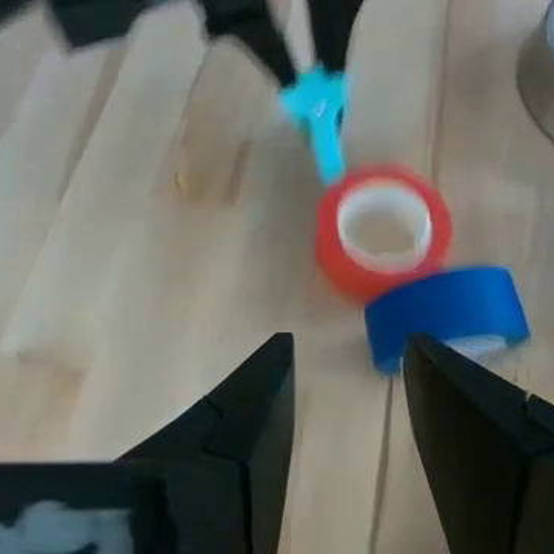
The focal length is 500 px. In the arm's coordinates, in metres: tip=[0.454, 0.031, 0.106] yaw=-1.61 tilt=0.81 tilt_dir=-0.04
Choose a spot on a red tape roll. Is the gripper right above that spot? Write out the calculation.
Red tape roll: at (382, 200)
Going straight down, the gripper lands at: (340, 439)
Error right in the picture ≈ 0.023 m
Error up in the picture ≈ 0.109 m
Picture right, in the arm's axes = (cos(yaw), sin(yaw)) = (cos(-1.61), sin(-1.61)) = (-0.039, -0.999)
Picture up, in the arm's axes = (-sin(yaw), cos(yaw)) = (0.999, -0.039)
Move = error right × picture right + error up × picture up = 0.023 × (-0.039, -0.999) + 0.109 × (0.999, -0.039) = (0.108, -0.027) m
New position = tip + move = (0.454, 0.031) + (0.108, -0.027) = (0.562, 0.004) m
Length of the move = √(0.108² + (-0.027)²) = 0.111 m
Lined up (within 0.02 m)? 0.111 ≥ 0.02, so no
